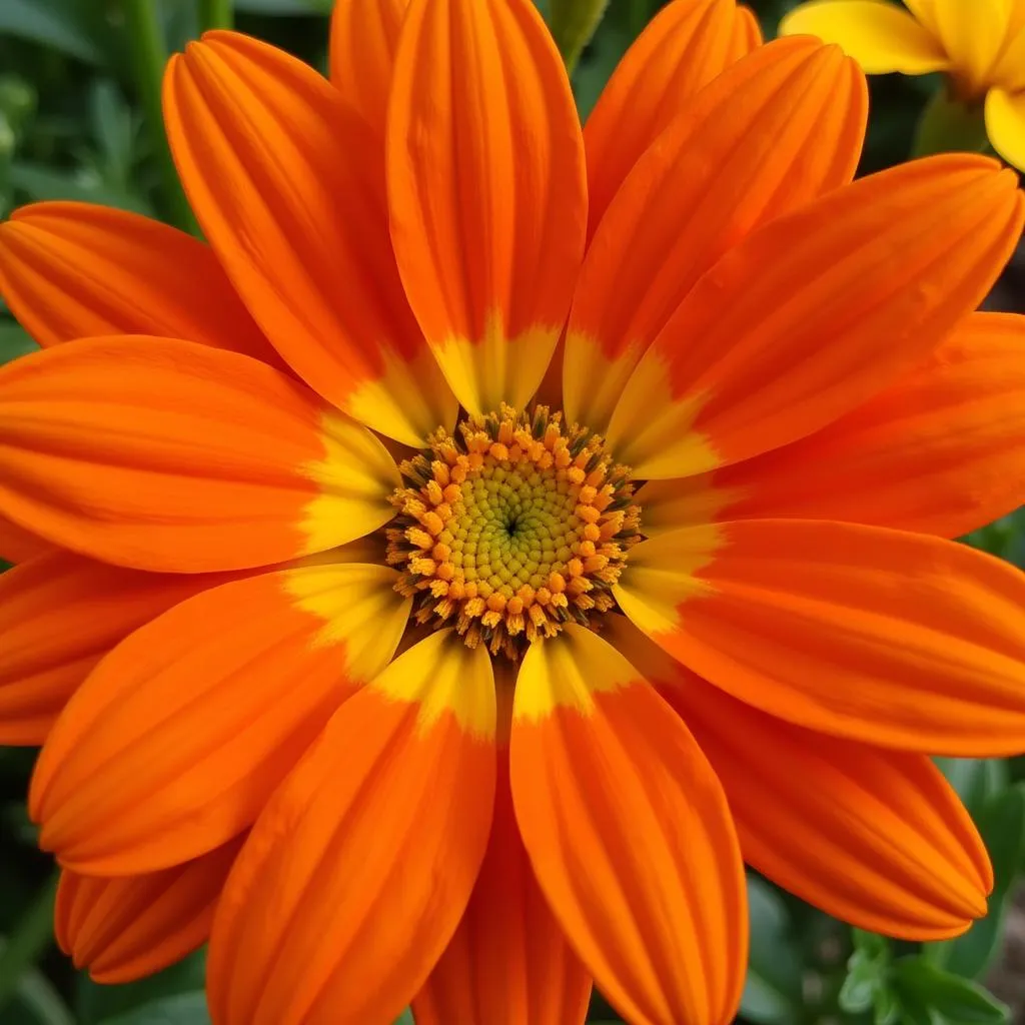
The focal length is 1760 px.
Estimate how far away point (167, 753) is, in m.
0.119
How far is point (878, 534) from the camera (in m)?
0.122
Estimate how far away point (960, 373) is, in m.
0.125
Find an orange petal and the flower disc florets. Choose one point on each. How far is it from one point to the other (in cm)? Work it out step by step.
Orange petal: at (302, 225), depth ≈ 12.8 cm
Flower disc florets: at (513, 528), depth ≈ 14.6 cm
Gap across the image ≈ 2.7 cm
Depth gap = 14.6 - 12.8 = 1.8 cm
Straight-line distance = √(gap across the image² + depth gap²) = √(2.7² + 1.8²) = 3.2 cm
